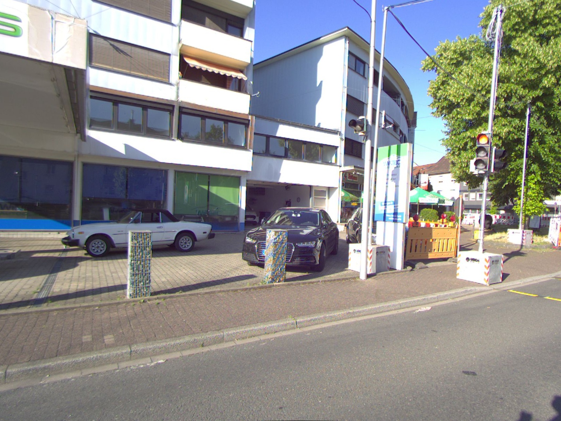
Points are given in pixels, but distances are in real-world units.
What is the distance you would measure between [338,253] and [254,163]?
951cm

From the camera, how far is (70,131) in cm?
1417

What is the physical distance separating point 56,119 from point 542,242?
64.0ft

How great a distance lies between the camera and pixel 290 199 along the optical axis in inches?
956

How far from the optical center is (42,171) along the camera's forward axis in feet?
47.5

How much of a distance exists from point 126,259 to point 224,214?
511 inches

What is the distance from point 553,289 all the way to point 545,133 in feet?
41.1

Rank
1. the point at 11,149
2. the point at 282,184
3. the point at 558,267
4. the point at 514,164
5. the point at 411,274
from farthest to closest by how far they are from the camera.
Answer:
1. the point at 282,184
2. the point at 514,164
3. the point at 11,149
4. the point at 558,267
5. the point at 411,274

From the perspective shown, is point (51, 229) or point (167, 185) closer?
point (51, 229)

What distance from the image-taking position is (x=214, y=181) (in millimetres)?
17812

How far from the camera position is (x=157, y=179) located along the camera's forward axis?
16.5m

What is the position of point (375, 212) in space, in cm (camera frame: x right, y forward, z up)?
(252, 900, -5)

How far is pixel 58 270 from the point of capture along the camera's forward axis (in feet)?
24.6

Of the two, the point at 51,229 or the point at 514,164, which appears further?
the point at 514,164

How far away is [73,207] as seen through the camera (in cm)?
1490

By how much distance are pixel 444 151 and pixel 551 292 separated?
11.9 meters

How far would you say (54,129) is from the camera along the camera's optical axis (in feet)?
45.6

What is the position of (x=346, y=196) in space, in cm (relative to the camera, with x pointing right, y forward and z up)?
(431, 2231, 87)

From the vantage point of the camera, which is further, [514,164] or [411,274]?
[514,164]

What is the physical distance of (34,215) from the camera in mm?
14467

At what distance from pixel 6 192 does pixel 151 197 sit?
516 cm

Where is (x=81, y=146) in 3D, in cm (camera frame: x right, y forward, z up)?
(-792, 1437, 246)

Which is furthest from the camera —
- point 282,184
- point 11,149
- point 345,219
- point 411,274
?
point 282,184
